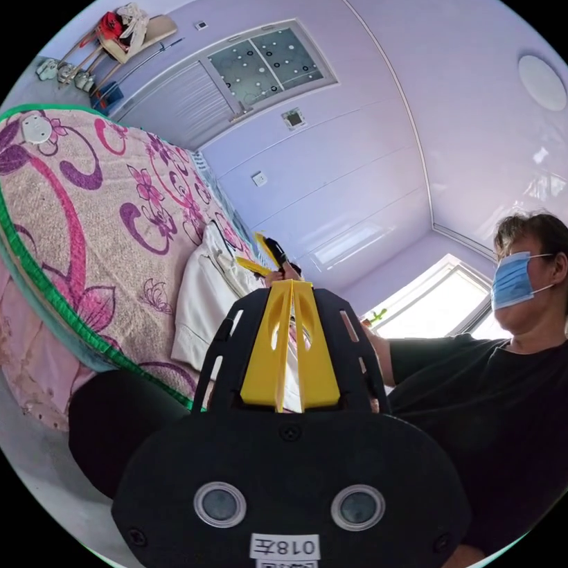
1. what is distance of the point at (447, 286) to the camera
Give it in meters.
2.07 meters
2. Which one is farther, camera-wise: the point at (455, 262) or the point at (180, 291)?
the point at (455, 262)
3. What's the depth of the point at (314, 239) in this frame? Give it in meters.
2.41 meters
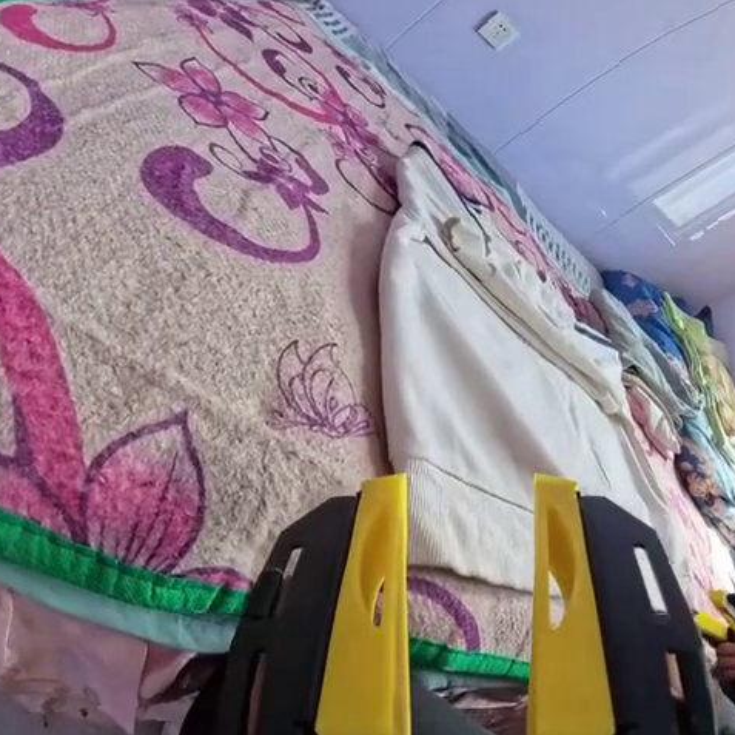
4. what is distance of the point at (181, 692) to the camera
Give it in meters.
0.23 meters
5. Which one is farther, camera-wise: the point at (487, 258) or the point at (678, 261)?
the point at (678, 261)
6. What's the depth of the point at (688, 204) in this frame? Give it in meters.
1.80 meters
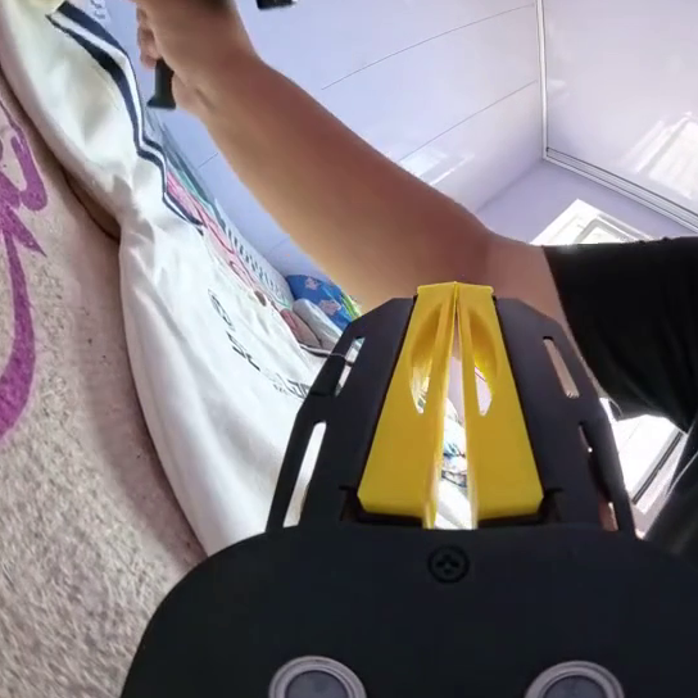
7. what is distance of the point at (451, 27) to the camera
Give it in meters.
1.56 meters
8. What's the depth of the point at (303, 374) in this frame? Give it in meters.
0.67 meters
